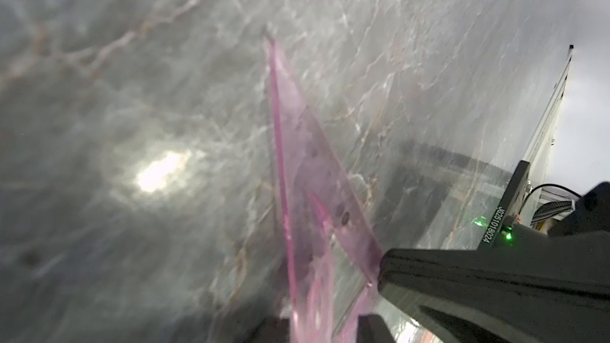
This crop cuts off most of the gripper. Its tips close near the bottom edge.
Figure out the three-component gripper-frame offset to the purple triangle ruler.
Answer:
Right 2 millimeters; up 27 millimeters; forward 17 millimeters
